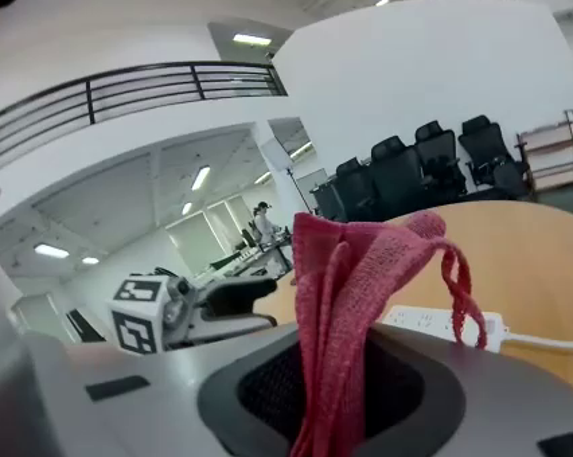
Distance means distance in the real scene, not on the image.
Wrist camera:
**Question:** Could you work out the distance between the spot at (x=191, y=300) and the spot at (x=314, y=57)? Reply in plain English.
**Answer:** About 3.97 m.

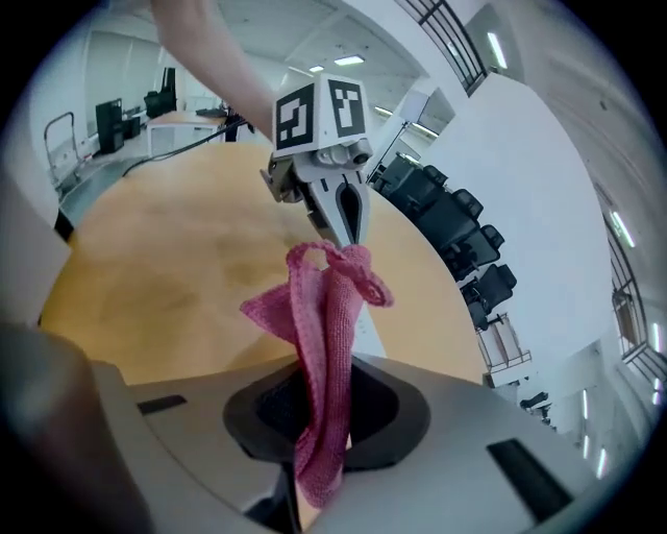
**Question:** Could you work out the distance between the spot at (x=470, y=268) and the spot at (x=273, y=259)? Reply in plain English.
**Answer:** About 2.25 m.

